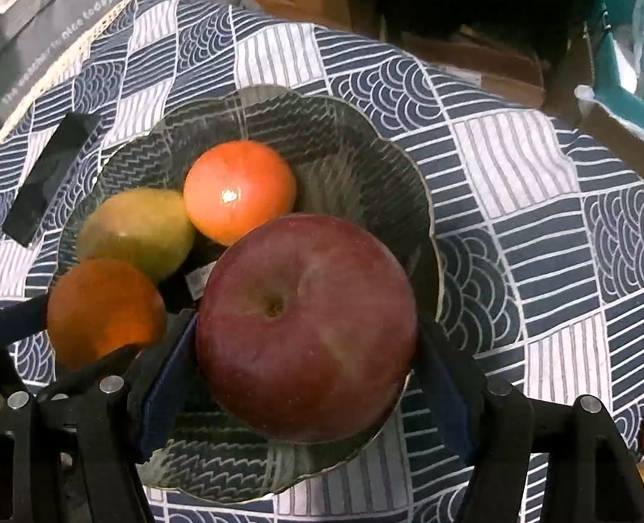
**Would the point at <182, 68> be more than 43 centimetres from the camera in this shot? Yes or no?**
no

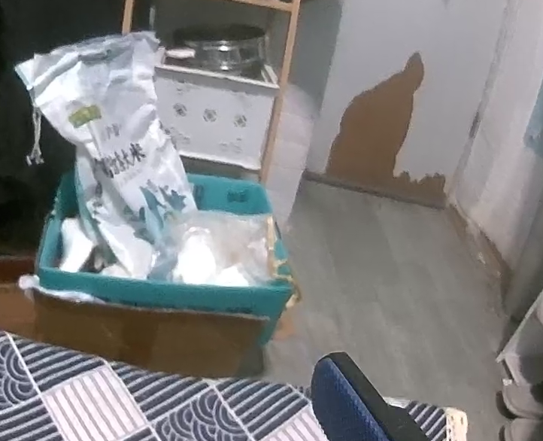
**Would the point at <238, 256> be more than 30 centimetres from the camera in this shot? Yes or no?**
yes

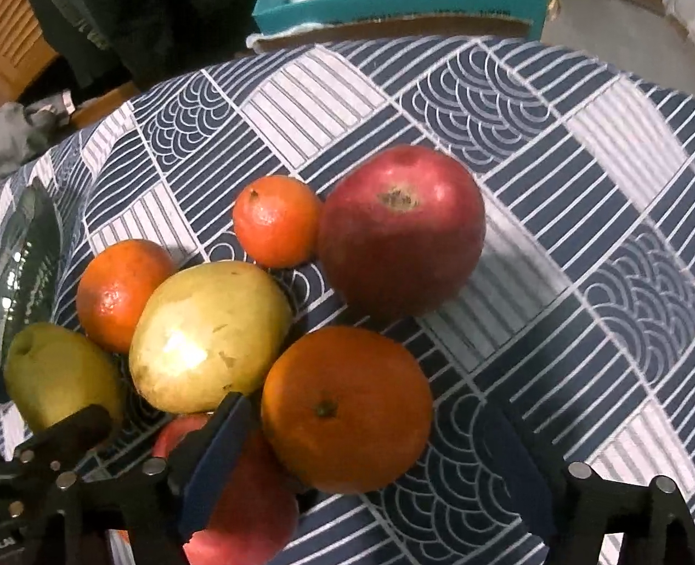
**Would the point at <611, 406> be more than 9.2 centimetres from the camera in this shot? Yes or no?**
yes

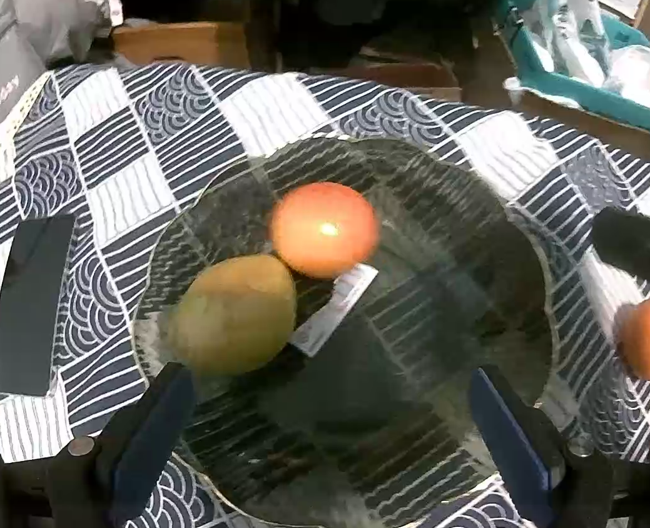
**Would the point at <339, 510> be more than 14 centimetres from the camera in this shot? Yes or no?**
yes

